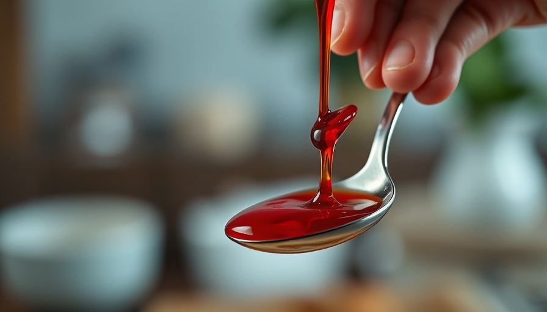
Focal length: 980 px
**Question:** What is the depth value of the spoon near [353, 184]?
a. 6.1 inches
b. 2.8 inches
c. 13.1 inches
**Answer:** c.

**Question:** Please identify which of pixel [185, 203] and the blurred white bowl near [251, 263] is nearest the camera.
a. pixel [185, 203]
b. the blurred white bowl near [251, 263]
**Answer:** b.

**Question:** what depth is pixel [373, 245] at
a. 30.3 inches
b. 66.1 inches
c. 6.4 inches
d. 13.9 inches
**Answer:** a.

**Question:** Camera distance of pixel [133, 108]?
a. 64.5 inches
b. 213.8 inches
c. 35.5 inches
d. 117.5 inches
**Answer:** c.

